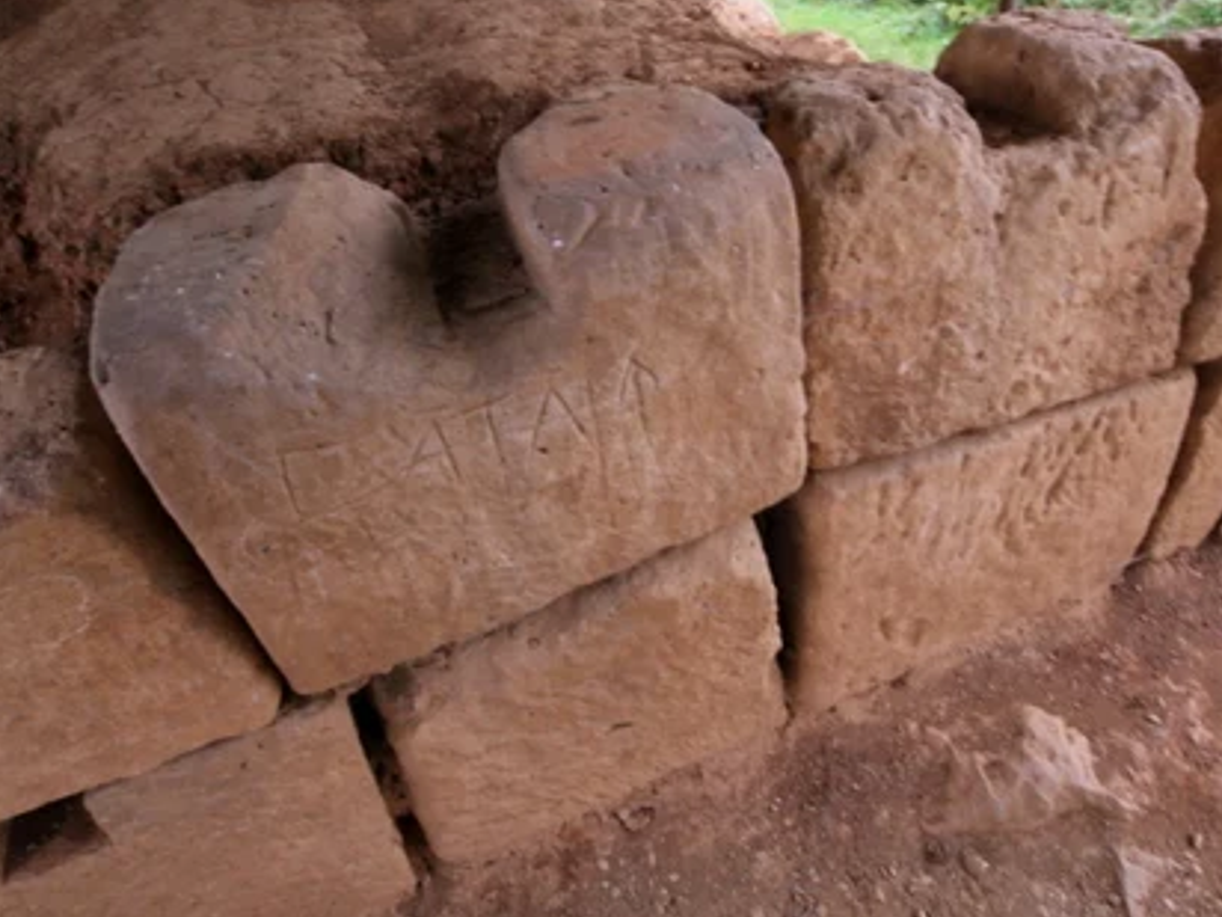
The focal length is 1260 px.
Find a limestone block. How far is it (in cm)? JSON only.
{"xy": [479, 396], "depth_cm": 110.3}
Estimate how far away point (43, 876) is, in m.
1.30
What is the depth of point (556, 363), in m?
1.12
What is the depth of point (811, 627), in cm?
154.2
